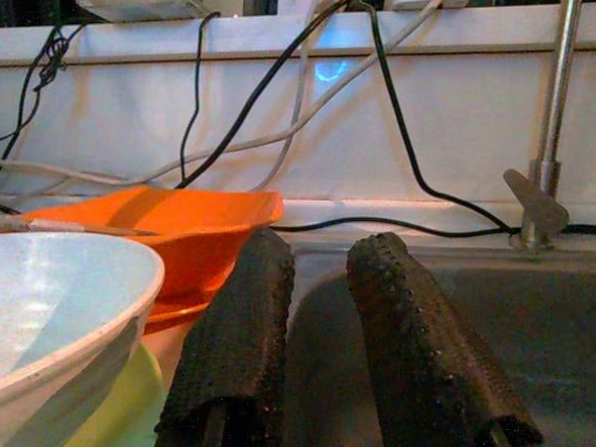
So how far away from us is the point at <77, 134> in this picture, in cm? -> 50.7 cm
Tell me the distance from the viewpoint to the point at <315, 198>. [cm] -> 48.7 cm
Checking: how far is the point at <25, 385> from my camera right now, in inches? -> 3.1 in
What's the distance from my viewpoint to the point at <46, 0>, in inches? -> 18.9 in
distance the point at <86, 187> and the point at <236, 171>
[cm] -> 20.0 cm
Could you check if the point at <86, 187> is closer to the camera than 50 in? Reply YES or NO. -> YES
